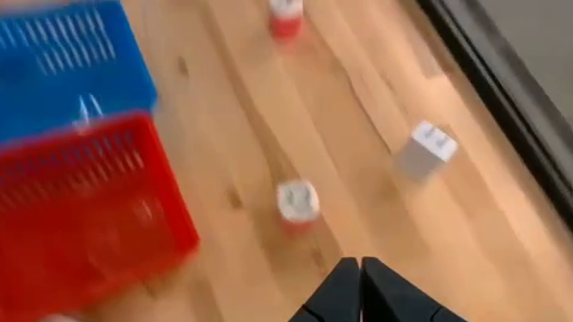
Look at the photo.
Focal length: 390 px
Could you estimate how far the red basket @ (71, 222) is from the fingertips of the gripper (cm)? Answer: 27.3 centimetres.
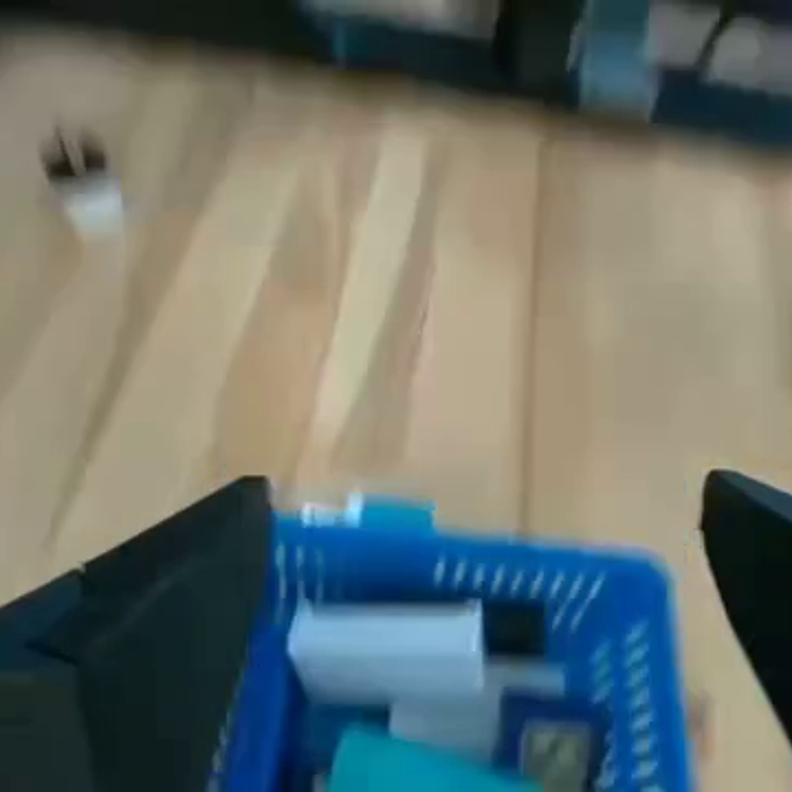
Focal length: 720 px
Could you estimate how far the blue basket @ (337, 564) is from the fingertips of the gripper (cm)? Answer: 14.7 centimetres.
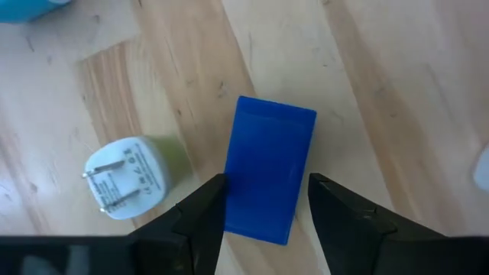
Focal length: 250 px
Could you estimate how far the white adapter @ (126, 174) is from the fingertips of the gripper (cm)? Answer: 5.9 centimetres.
